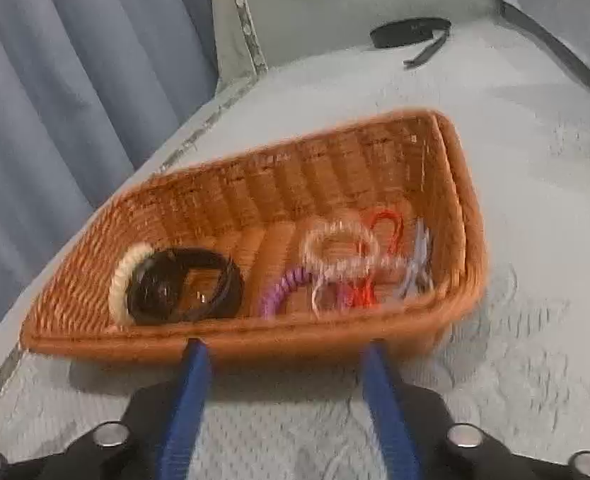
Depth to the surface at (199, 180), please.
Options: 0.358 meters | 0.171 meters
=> 0.358 meters
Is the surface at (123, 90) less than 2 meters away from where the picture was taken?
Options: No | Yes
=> Yes
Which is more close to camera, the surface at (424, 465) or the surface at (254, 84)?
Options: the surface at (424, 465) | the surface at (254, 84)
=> the surface at (424, 465)
